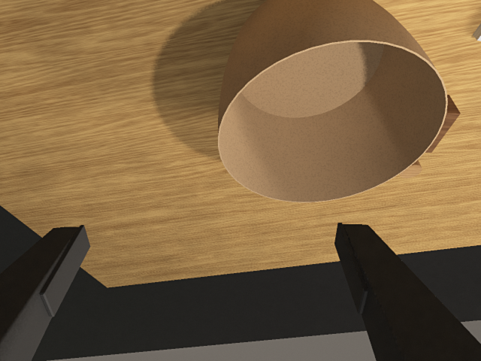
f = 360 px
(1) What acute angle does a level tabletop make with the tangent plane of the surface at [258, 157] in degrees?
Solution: 84 deg
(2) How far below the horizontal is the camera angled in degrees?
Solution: 37 deg
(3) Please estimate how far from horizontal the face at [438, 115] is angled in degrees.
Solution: 90 deg
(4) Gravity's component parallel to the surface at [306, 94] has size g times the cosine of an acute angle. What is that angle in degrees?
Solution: 90 deg
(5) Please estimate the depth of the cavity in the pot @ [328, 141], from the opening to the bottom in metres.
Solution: 0.128 m
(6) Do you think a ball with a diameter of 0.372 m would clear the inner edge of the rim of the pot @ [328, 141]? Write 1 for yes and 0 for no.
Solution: 0
